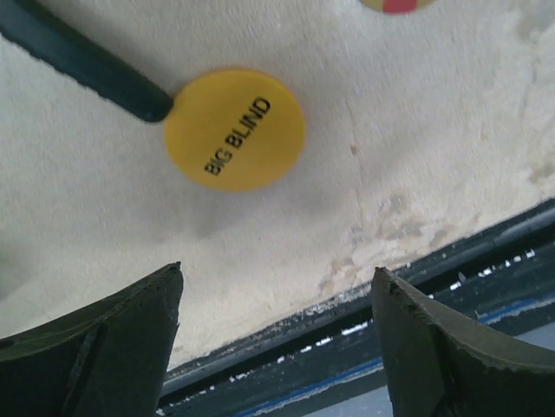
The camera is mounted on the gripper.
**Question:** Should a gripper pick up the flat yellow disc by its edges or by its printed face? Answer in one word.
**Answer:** Edges

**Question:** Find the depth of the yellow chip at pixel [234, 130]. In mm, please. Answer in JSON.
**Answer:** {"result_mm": 127}

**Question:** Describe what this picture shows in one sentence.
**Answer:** A gripper's two dark fingers reach over a pale, stained surface where a round yellow poker button lies beside the end of a black rod, with part of another disc at the top edge.

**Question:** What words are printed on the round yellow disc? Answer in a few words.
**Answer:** Big blind

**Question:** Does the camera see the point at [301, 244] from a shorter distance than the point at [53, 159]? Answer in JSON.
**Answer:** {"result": false}

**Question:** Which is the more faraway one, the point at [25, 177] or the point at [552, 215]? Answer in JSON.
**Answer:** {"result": "point at [552, 215]"}

